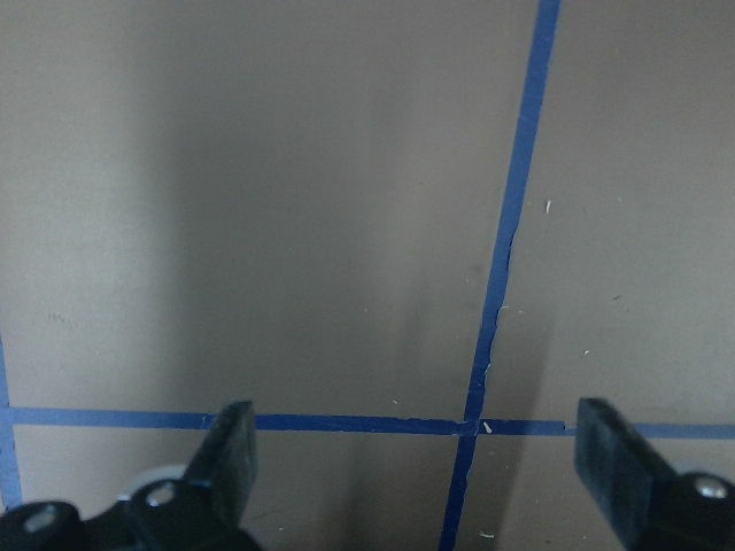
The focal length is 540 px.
The spot at pixel (44, 31) appears at a camera distance of 0.214 m.
The distance from the camera to the spot at pixel (192, 87) is 0.226 m.
From the viewpoint, the spot at pixel (551, 372) is farther than the spot at pixel (128, 233) by approximately 0.047 m.
From the camera, the spot at pixel (210, 269) is more distant than the spot at pixel (122, 37) by 0.035 m.
Measured in 3D, the distance from the spot at pixel (128, 233) to the spot at pixel (210, 269) is 0.039 m.
Measured from the camera, the spot at pixel (89, 84) is 0.222 m away.
The spot at pixel (192, 87) and the spot at pixel (122, 37) are 0.032 m apart.
The distance separating the spot at pixel (551, 372) and the spot at pixel (89, 84) is roughly 0.260 m.
